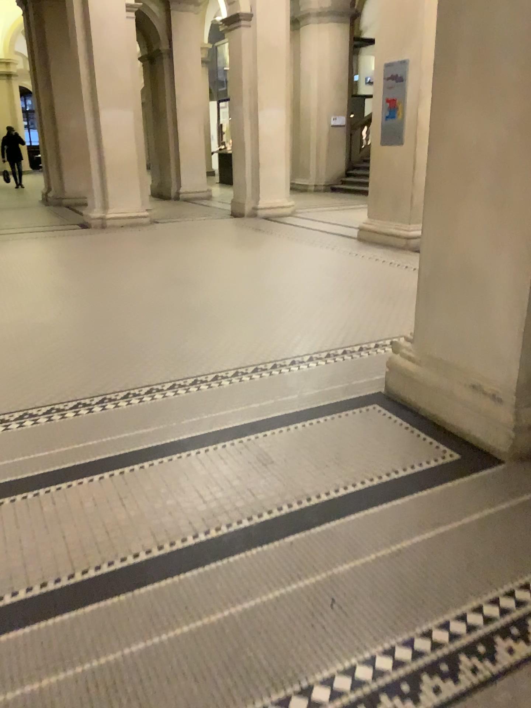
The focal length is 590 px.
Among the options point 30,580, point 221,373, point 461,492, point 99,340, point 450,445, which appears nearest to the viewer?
point 30,580

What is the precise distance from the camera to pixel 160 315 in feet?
14.6

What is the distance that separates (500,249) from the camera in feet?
7.66

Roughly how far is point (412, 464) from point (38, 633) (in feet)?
4.88

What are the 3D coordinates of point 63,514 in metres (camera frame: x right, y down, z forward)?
(-0.71, 0.59, 2.08)

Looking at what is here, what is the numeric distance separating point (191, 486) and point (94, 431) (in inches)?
26.9

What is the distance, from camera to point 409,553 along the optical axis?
1874 mm

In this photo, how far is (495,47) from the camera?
2.19m

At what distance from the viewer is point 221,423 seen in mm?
2773

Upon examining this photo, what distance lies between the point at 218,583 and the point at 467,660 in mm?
704

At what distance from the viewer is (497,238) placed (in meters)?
2.34

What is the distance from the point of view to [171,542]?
6.34ft

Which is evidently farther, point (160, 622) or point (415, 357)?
point (415, 357)

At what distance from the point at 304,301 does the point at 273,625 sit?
3378 mm

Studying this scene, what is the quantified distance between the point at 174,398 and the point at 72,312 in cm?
186

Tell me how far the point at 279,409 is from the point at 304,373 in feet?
1.58

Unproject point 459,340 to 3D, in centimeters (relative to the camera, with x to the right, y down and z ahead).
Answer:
(87, -3, 262)

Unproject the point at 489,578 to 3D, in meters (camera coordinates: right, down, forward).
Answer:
(0.67, 0.69, 1.76)

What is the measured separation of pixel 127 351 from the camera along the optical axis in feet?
12.2

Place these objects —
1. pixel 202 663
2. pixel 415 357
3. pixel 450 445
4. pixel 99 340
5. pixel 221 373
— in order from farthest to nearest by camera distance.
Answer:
pixel 99 340 → pixel 221 373 → pixel 415 357 → pixel 450 445 → pixel 202 663

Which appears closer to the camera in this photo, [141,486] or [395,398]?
[141,486]

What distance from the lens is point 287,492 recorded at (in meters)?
2.21

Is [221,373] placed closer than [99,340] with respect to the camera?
Yes
